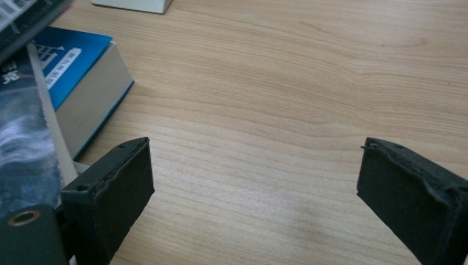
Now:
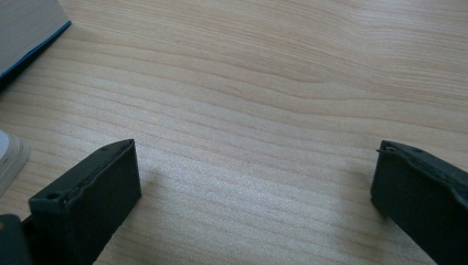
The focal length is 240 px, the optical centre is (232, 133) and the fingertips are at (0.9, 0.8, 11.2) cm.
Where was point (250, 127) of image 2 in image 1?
[276, 161]
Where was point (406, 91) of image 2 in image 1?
[392, 127]
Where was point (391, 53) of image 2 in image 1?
[380, 96]
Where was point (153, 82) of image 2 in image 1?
[201, 127]
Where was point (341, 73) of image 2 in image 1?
[342, 115]
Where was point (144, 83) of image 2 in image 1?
[194, 129]
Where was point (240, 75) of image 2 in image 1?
[265, 120]
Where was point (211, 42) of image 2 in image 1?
[241, 93]
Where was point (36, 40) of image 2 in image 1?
[114, 99]
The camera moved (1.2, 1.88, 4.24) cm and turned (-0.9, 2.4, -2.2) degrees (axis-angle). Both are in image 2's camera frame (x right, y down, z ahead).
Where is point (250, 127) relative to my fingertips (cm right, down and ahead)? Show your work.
Same point in image 1: (276, 161)
Lens distortion: small
Without the rotation = (276, 161) rotated by (0.9, -2.4, 2.2) degrees = (265, 158)
Disparity in y = 158 - 127 = 31 px
Pixels from centre = 158 - 133 = 25 px
Depth = (focal length * move down - pixels from centre * move ahead) / disparity = (240 * 1.88 - 25 * 4.24) / 31 = (451.2 - 106) / 31 = 345.2 / 31 = 11.1 cm
Right of the camera = (x - centre x) * depth / focal length = (250 - 232) * 11.1 / 240 = 0.8 cm
Down from the camera = (y - centre y) * depth / focal length = (127 - 133) * 11.1 / 240 = -0.3 cm
Offset = (right, down, depth) - fingertips = (0.8, -0.3, 11.1) - (0.9, 0.8, 11.2) = (-0.1, -1.1, -0.1) cm
Is that point where the fingertips would close? maybe
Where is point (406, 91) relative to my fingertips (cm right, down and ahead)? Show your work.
Same point in image 1: (392, 127)
Lens distortion: small
Without the rotation = (392, 127) rotated by (0.9, -2.4, 2.2) degrees = (378, 129)
Disparity in y = 129 - 91 = 38 px
Pixels from centre = 129 - 133 = -4 px
Depth = (focal length * move down - pixels from centre * move ahead) / disparity = (240 * 1.88 - (-4) * 4.24) / 38 = (451.2 - (-16.96)) / 38 = 468.16 / 38 = 12.3 cm
Right of the camera = (x - centre x) * depth / focal length = (406 - 232) * 12.3 / 240 = 8.9 cm
Down from the camera = (y - centre y) * depth / focal length = (91 - 133) * 12.3 / 240 = -2.2 cm
Offset = (right, down, depth) - fingertips = (8.9, -2.2, 12.3) - (0.9, 0.8, 11.2) = (8.0, -3.0, 1.1) cm
Is that point where the fingertips would close? no
